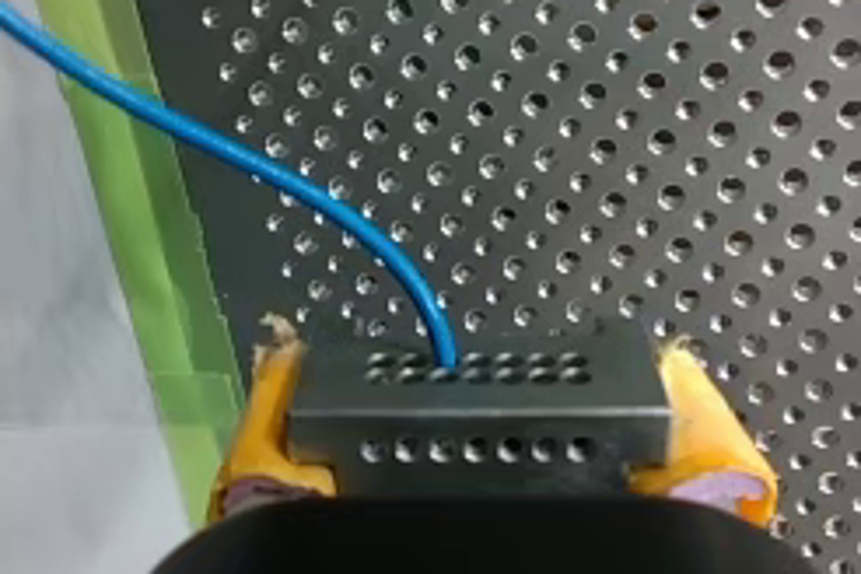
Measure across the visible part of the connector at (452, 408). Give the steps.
Actual size ≈ 3.9 cm
Opposite edges: (291, 411), (666, 405)
Size in the image = √((666 - 291)² + (411 - 405)²) = 375 px
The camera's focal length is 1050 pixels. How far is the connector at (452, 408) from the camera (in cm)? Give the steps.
Distance from the camera = focal length × actual size / size in the image = 1050 × 3.9 / 375 = 10.9 cm
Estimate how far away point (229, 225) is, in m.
0.412
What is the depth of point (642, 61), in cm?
34.8
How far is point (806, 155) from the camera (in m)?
0.348
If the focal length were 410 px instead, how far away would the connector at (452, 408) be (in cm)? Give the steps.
Distance from the camera = focal length × actual size / size in the image = 410 × 3.9 / 375 = 4.3 cm
